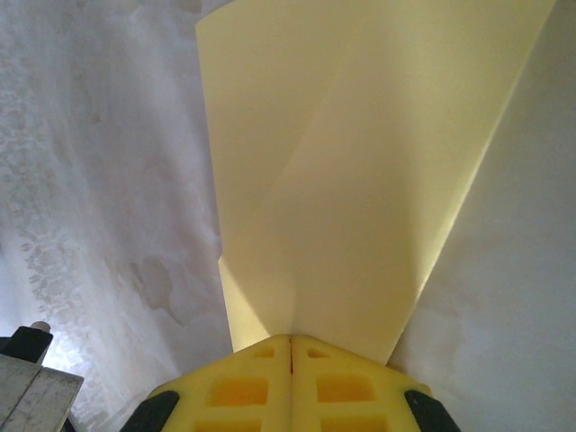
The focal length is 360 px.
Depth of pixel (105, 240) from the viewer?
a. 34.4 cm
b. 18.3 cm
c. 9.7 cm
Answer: b. 18.3 cm
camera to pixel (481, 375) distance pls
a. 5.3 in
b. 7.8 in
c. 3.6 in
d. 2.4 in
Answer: d. 2.4 in
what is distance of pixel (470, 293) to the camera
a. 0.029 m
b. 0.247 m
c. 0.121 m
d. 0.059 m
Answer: d. 0.059 m
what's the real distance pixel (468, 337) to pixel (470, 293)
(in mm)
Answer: 8 mm
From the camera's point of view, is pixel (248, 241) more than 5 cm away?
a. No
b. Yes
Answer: b. Yes
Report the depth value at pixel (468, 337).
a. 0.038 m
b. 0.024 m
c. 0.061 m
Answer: c. 0.061 m
